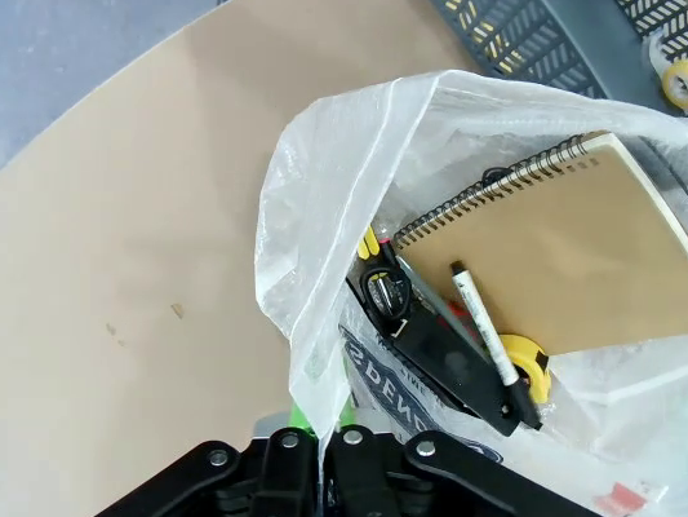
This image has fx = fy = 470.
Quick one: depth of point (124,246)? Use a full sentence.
Looking through the camera, point (124,246) is about 341 mm away.
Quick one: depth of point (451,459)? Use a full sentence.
Looking through the camera, point (451,459) is about 98 mm away.
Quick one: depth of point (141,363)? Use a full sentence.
Looking through the camera, point (141,363) is about 344 mm away.
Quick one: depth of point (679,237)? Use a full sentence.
Looking through the camera, point (679,237) is about 186 mm away.
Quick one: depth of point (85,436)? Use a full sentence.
Looking through the camera, point (85,436) is about 338 mm away.
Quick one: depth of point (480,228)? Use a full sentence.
Looking through the camera, point (480,228) is about 272 mm away.
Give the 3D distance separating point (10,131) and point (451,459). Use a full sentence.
The 3D distance between point (10,131) and point (451,459) comes to 1552 mm.
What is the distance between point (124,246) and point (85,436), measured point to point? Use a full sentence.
From point (124,246) to point (85,436) it is 168 mm.
